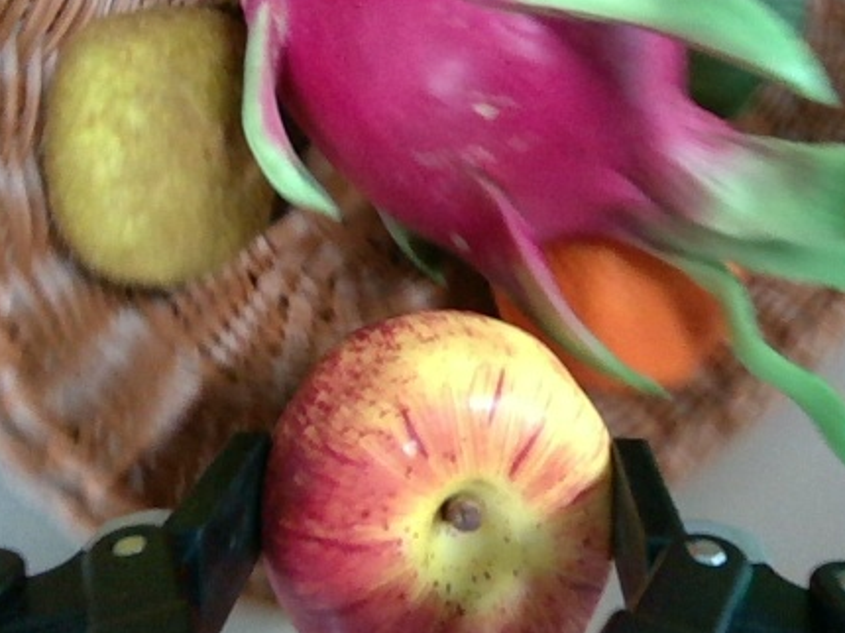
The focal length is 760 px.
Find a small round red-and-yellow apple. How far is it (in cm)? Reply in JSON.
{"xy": [439, 494], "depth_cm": 12.6}
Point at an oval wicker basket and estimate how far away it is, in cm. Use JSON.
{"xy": [103, 390], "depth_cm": 18.5}
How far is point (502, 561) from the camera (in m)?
0.131
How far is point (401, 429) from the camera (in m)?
0.125
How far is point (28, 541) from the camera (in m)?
0.227
